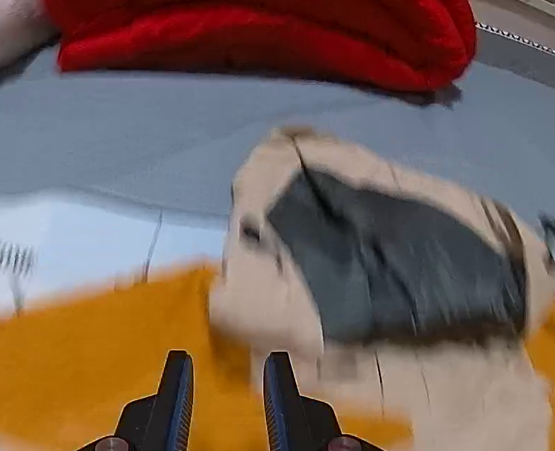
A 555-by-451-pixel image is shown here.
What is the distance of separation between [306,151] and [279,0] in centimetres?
19.7

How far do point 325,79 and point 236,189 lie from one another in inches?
10.30

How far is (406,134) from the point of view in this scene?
49.7cm

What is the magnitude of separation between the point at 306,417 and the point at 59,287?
0.259 meters

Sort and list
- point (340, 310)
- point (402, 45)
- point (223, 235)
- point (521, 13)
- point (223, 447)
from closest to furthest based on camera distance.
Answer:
1. point (223, 447)
2. point (340, 310)
3. point (223, 235)
4. point (402, 45)
5. point (521, 13)

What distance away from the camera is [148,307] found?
27.3 cm

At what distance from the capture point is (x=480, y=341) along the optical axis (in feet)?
0.918

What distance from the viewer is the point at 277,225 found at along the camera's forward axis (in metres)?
0.315

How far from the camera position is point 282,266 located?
264 millimetres

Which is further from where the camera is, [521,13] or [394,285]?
[521,13]

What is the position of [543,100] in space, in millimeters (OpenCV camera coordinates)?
(494, -233, 677)

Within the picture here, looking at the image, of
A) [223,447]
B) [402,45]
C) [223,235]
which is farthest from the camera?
[402,45]

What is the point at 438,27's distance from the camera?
469 millimetres

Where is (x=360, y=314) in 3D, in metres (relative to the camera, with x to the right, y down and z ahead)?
(0.050, 0.052, 0.253)

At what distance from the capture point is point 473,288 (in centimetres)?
26.3

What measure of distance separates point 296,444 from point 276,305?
15.9cm

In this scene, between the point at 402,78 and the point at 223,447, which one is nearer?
the point at 223,447

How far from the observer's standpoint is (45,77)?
49.3 centimetres

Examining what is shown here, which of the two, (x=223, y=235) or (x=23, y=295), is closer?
(x=23, y=295)

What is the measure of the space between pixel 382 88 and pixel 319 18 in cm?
14.0

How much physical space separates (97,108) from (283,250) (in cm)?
30.3

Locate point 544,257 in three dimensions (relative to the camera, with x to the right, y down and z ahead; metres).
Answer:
(0.179, 0.018, 0.253)

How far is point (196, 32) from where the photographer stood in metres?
0.481
